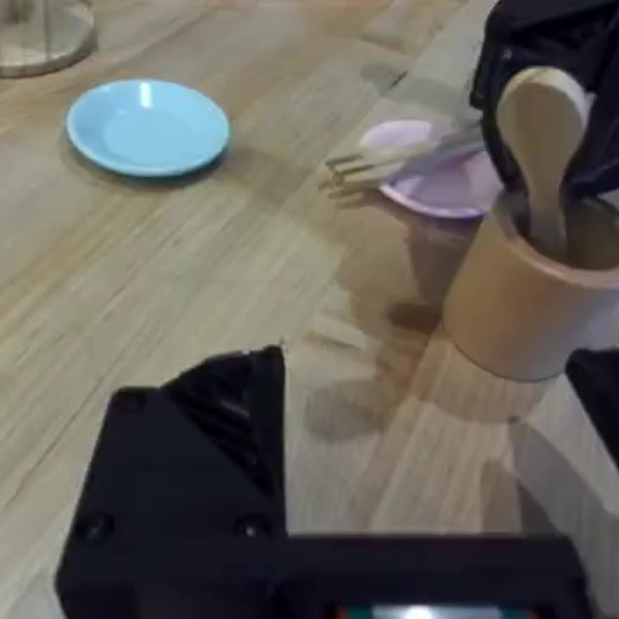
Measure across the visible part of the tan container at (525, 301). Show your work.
Actual size ≈ 7.7 cm
Opposite edges: (470, 356), (599, 202)
Size in the image = √((599 - 470)² + (356 - 202)²) = 201 px
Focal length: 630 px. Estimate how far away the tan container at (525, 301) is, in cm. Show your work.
Distance from the camera = focal length · actual size / size in the image = 630 · 7.7 / 201 = 24.1 cm
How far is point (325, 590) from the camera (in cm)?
9.6
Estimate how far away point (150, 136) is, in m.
0.32
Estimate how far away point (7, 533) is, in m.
0.19
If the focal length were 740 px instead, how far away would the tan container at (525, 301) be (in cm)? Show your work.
Distance from the camera = focal length · actual size / size in the image = 740 · 7.7 / 201 = 28.3 cm
